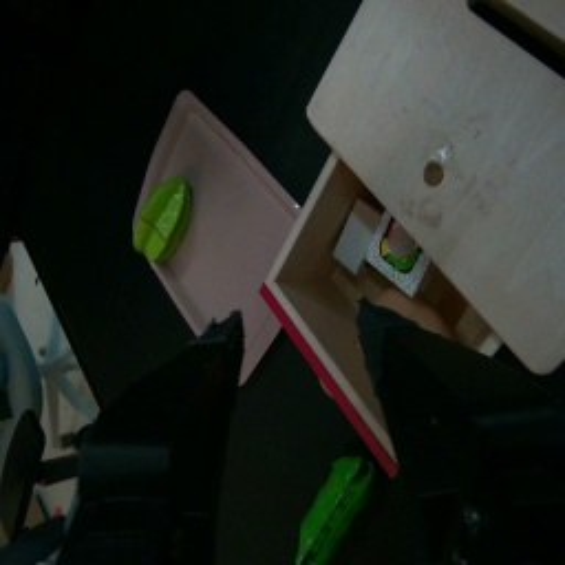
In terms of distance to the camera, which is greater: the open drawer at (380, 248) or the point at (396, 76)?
The farther one is the open drawer at (380, 248).
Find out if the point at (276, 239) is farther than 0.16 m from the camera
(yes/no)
Yes.
